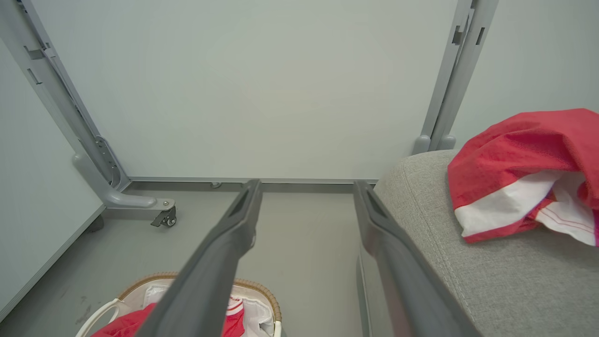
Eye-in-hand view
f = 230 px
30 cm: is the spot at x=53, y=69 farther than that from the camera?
Yes
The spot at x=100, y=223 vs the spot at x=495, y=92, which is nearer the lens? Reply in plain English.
The spot at x=495, y=92, I think.
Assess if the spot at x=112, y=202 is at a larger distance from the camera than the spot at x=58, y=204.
Yes
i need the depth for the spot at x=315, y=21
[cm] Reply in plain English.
Around 49.5 cm.
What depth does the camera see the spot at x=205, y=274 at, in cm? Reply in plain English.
6.5 cm from the camera.
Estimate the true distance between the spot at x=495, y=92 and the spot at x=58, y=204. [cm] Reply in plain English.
Roughly 111.9 cm in a straight line.
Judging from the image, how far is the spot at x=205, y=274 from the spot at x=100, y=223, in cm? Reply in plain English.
88.8 cm
